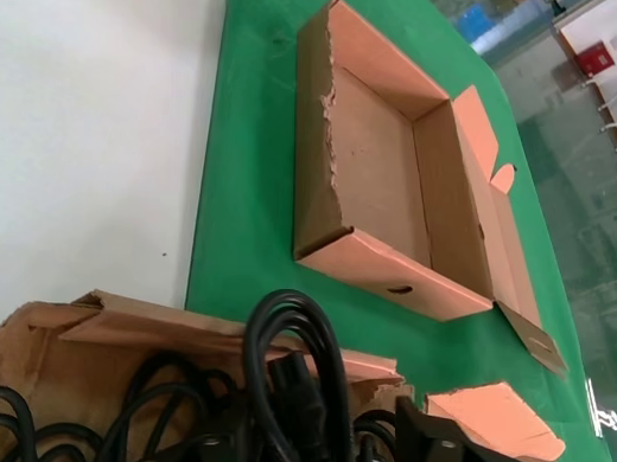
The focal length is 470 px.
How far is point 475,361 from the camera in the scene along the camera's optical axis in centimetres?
46.8

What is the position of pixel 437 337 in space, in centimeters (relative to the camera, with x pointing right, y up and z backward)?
(12.0, -9.9, -43.1)

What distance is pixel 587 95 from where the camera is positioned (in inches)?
201.03

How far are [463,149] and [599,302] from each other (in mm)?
3300

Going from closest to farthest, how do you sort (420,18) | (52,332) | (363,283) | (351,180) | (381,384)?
(52,332) < (381,384) < (363,283) < (351,180) < (420,18)

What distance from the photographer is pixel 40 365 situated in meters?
0.194

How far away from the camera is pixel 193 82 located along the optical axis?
33.9 cm

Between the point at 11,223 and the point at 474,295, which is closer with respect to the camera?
the point at 11,223

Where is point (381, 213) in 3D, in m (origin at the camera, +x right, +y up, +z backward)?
(0.069, 0.016, -0.441)

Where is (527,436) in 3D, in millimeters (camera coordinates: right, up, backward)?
(189, -177, -391)

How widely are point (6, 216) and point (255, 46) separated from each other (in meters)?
0.248

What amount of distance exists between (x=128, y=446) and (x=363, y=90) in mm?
409

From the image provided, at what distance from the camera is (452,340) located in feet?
1.479

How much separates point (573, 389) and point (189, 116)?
0.590m

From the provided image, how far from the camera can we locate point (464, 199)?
0.467 m

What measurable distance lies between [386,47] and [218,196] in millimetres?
267

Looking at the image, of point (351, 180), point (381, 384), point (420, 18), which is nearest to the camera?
point (381, 384)

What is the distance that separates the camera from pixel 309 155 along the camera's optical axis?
34.7 centimetres

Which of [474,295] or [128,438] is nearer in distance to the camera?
[128,438]

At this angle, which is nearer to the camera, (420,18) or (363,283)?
(363,283)

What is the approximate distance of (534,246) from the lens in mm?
715

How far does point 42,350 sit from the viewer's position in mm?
194

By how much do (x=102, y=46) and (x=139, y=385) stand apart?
21.0 cm
